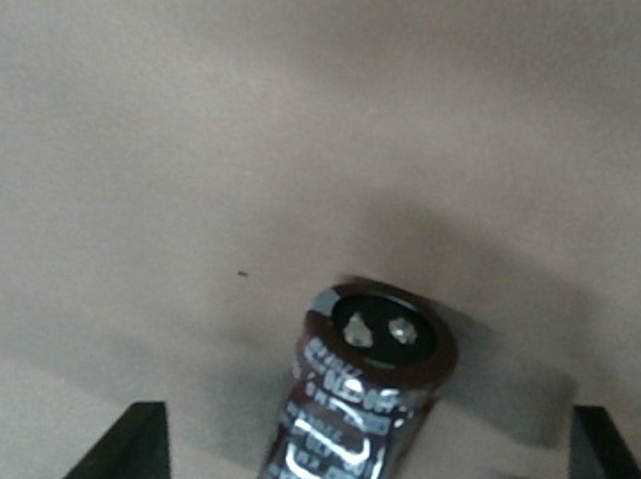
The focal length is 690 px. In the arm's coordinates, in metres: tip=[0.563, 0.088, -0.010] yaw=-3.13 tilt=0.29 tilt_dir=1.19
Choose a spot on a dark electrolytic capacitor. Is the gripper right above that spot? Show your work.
Dark electrolytic capacitor: pixel (377, 353)
Where the gripper would land: (369, 443)
Offset right in the image ≈ 0.007 m
Offset up in the image ≈ 0.043 m
Image right, in the arm's axes = (cos(yaw), sin(yaw)) = (cos(-3.13), sin(-3.13)) = (-1.000, -0.012)
Image up, in the arm's axes = (-sin(yaw), cos(yaw)) = (0.012, -1.000)
Move = offset right × image right + offset up × image up = 0.007 × (-1.000, -0.012) + 0.043 × (0.012, -1.000) = (-0.006, -0.043) m
Goal = tip + move = (0.563, 0.088) + (-0.006, -0.043) = (0.557, 0.045) m
Length of the move = √((-0.006)² + (-0.043)²) = 0.043 m
Lined up (within 0.02 m)? 0.043 ≥ 0.02, so no
